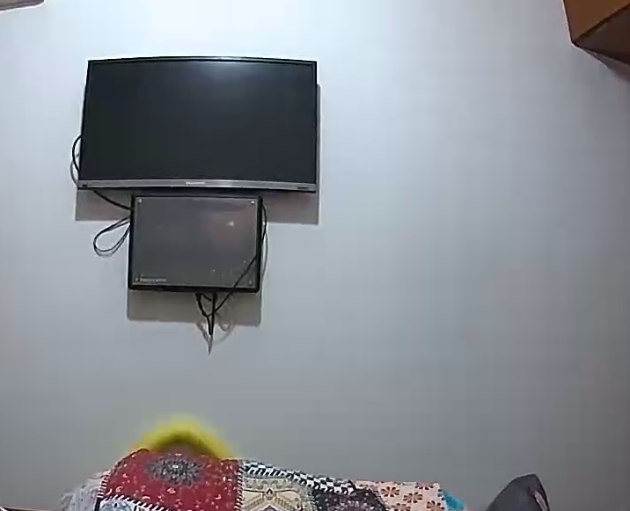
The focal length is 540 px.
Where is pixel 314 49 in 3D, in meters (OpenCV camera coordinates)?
(0.019, -0.705, 1.754)

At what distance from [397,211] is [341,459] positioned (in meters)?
0.83

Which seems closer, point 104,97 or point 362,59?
point 104,97

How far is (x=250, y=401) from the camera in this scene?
1648 millimetres

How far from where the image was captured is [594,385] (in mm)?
1849

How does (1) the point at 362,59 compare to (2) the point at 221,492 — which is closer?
(2) the point at 221,492

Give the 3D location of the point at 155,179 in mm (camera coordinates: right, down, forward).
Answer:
(-470, -240, 1578)

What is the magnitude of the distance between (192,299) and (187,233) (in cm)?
21.1

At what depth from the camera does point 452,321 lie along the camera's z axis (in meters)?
1.76

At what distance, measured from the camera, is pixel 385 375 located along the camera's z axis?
1.72 m

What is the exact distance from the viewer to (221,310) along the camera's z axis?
165.0 cm

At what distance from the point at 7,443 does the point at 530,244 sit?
76.05 inches

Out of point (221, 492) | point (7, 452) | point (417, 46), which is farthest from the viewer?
point (417, 46)

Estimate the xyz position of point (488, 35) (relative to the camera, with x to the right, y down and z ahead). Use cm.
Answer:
(67.1, -85.5, 186.9)

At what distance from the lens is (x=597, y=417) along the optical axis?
184.7 cm

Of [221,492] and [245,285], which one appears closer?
[221,492]

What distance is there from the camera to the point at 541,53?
1.91 m

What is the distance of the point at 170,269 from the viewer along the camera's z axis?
1.57 meters

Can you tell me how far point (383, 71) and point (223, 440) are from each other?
1.34 m

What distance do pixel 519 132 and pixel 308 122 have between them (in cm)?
78.7

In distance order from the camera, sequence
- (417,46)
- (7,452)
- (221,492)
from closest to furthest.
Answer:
(221,492)
(7,452)
(417,46)

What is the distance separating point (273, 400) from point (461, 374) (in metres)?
0.65

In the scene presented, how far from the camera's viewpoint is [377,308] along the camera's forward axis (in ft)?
5.66
